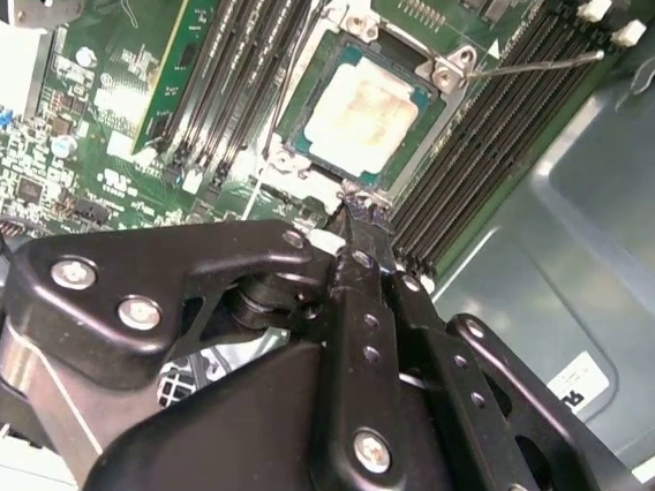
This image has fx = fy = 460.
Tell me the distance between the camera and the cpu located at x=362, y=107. 21.0 centimetres
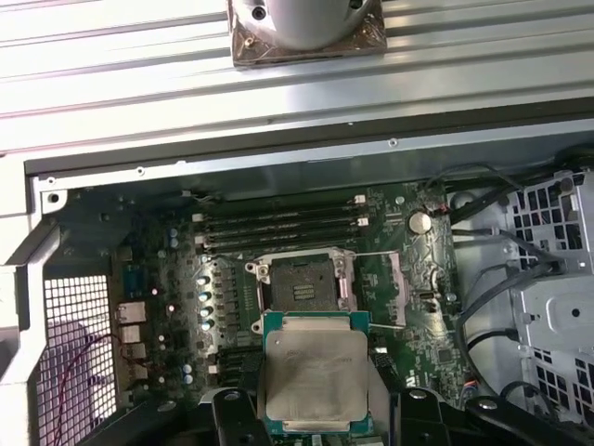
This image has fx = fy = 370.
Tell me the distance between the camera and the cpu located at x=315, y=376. 15.5 centimetres
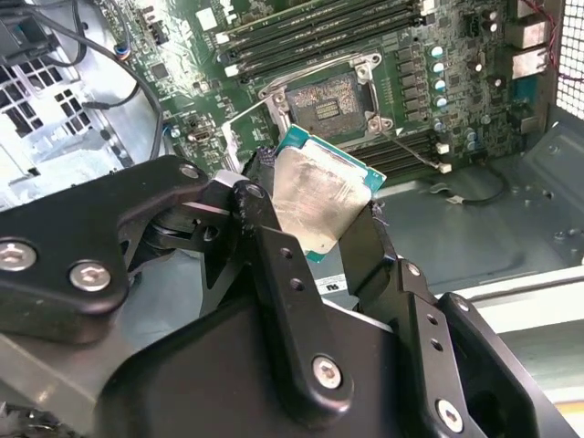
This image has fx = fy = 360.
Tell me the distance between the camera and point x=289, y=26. 26.9 centimetres
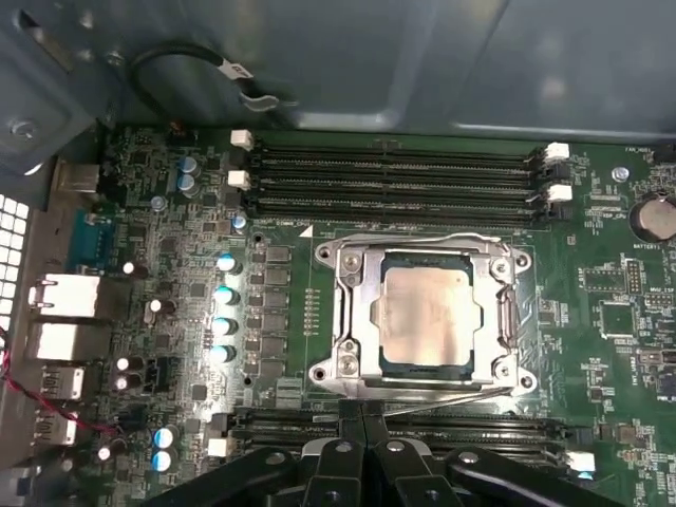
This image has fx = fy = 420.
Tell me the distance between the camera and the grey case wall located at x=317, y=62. 16.6 centimetres
